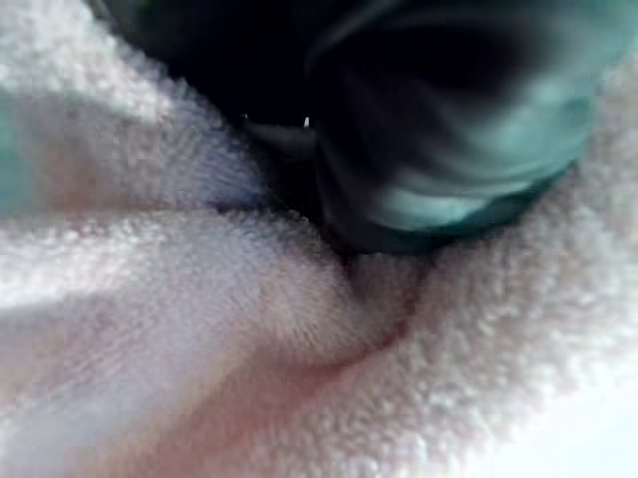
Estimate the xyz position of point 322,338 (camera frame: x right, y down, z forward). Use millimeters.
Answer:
(-1, 20, 69)

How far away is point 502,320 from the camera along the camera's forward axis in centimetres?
6.1

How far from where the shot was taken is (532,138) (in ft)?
0.159

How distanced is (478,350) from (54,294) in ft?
0.303

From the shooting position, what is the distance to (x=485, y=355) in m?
0.062

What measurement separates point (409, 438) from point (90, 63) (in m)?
0.106

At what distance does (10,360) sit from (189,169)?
2.40 inches

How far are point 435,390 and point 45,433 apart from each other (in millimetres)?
91

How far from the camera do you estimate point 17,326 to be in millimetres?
67

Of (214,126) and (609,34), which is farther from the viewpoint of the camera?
(214,126)

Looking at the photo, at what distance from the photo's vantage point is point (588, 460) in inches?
2.42

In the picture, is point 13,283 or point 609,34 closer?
point 609,34

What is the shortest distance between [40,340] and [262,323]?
51 millimetres

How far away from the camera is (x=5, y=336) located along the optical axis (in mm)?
67

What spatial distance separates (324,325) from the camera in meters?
0.069

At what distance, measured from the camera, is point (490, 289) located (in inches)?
2.52

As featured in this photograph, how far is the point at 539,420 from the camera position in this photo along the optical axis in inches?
2.29

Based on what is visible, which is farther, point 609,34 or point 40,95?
point 40,95

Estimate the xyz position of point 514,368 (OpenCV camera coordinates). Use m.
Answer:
(0.037, 0.023, 0.059)

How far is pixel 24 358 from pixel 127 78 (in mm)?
67

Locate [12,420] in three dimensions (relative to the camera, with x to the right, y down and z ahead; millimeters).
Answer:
(-73, 40, 68)
